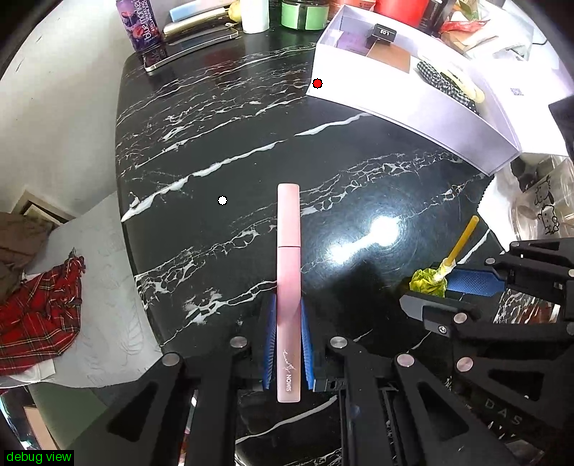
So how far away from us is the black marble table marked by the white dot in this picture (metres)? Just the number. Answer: 0.143
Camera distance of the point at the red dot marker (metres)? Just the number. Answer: 0.156
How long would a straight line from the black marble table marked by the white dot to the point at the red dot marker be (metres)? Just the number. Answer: 0.132
